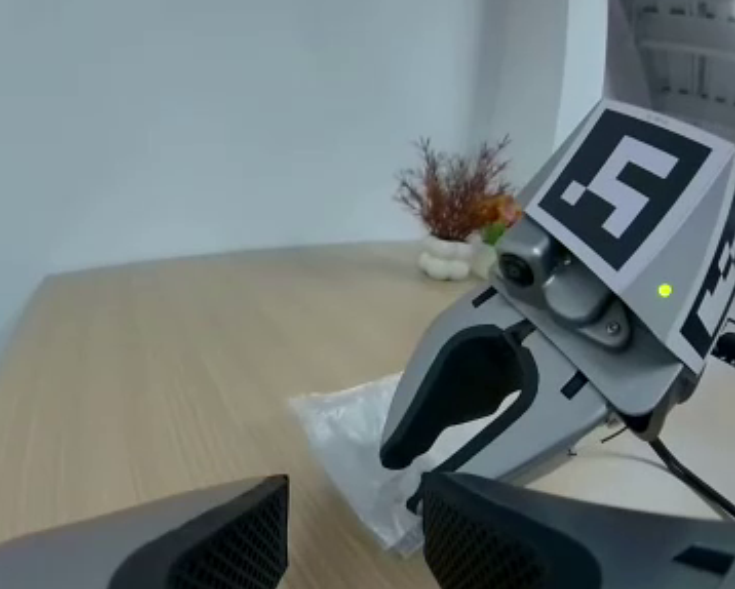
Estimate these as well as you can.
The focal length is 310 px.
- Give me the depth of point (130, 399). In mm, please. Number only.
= 212
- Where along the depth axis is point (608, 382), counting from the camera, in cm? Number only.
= 9.3
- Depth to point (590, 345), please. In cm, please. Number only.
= 10.5
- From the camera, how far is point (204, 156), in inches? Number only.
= 22.6
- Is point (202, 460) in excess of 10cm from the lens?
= yep
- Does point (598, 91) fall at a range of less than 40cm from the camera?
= nope
